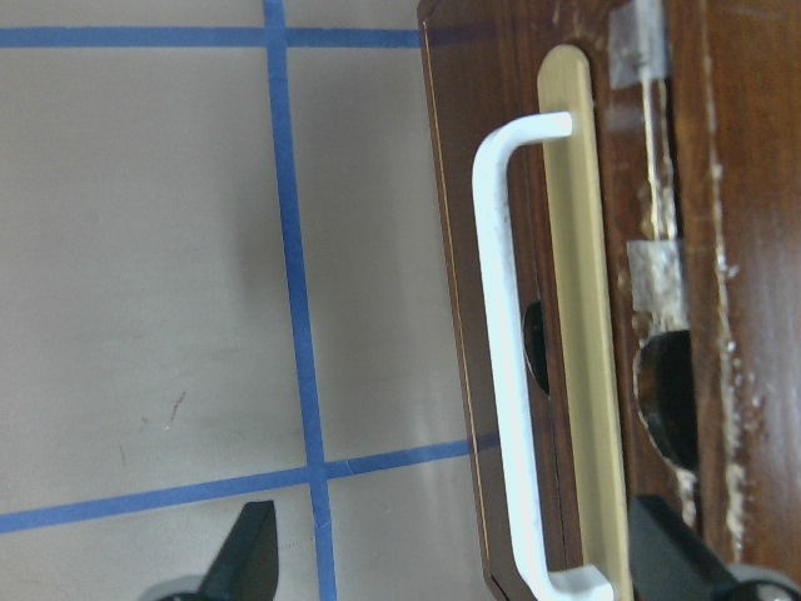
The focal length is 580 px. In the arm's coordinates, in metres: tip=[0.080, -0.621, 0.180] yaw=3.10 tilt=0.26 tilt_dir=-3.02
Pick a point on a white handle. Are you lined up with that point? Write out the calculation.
White handle: pixel (582, 582)
Where the gripper would land: (349, 382)
Error right in the image ≈ 0.057 m
Error up in the image ≈ -0.044 m
Image right, in the arm's axes = (cos(yaw), sin(yaw)) = (cos(3.10), sin(3.10)) = (-0.999, 0.042)
Image up, in the arm's axes = (-sin(yaw), cos(yaw)) = (-0.042, -0.999)
Move = error right × image right + error up × image up = 0.057 × (-0.999, 0.042) + (-0.044) × (-0.042, -0.999) = (-0.055, 0.046) m
Target = tip + move = (0.080, -0.621) + (-0.055, 0.046) = (0.025, -0.575) m
Distance to move = √((-0.055)² + 0.046²) = 0.072 m
Lined up (within 0.02 m)? 0.072 ≥ 0.02, so no
